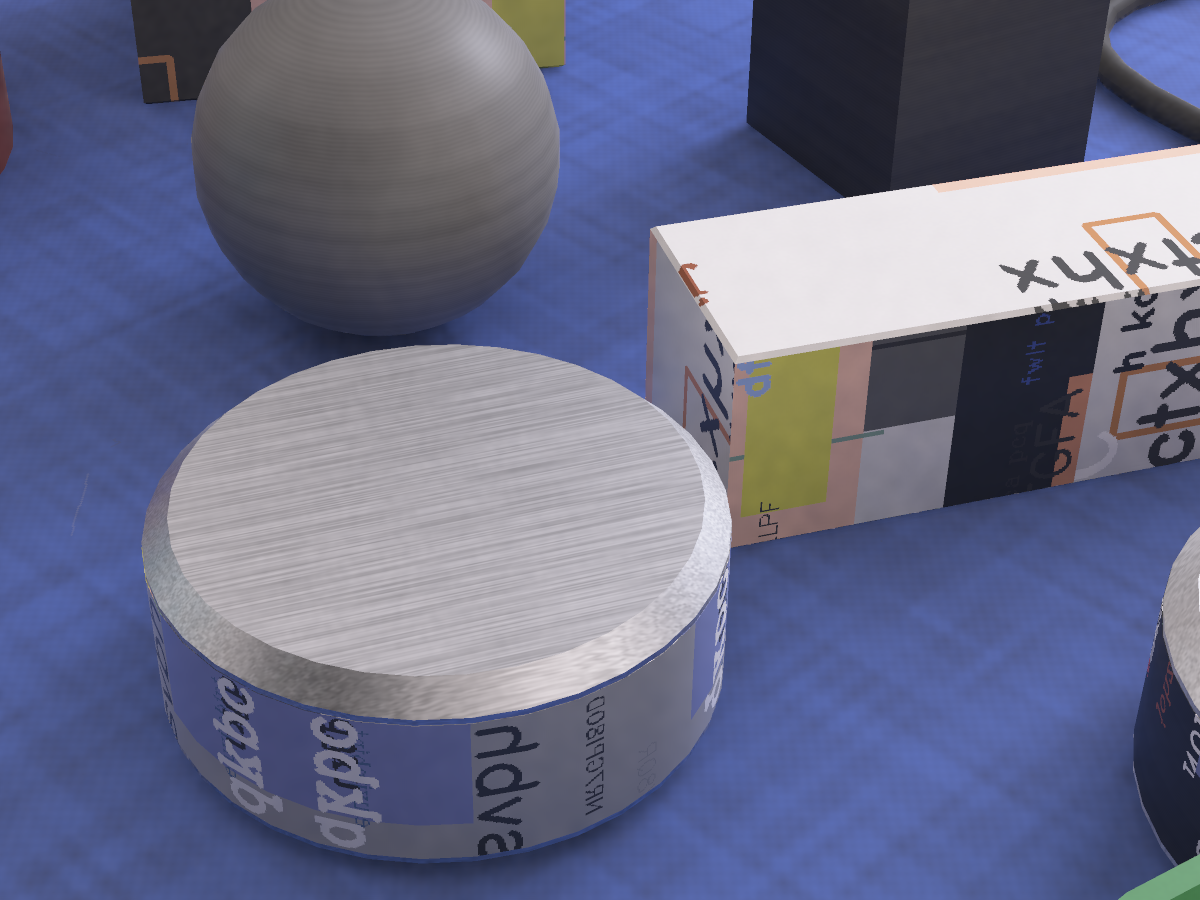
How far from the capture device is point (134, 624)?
1.120 feet

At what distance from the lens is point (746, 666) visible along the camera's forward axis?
1.099ft

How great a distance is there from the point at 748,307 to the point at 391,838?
105mm

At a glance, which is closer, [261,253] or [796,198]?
[261,253]

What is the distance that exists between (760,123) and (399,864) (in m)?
0.221

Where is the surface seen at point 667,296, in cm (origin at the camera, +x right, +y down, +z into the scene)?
(1.1, -2.6, 36.3)

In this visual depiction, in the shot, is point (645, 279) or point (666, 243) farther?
point (645, 279)

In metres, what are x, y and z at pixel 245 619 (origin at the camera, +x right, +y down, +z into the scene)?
(-0.047, 0.023, 0.290)

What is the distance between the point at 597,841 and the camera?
30.6 centimetres

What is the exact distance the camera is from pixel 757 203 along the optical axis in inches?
17.65

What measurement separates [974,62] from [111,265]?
0.175 m

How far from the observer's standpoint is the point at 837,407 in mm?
346

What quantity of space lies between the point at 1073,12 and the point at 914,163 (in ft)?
0.144

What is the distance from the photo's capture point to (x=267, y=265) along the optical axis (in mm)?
377

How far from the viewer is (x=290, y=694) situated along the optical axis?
283mm

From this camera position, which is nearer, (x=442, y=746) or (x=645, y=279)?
(x=442, y=746)

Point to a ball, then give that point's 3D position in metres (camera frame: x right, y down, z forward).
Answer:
[375,158], at (-0.038, -0.049, 0.363)

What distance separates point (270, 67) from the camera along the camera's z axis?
1.206ft
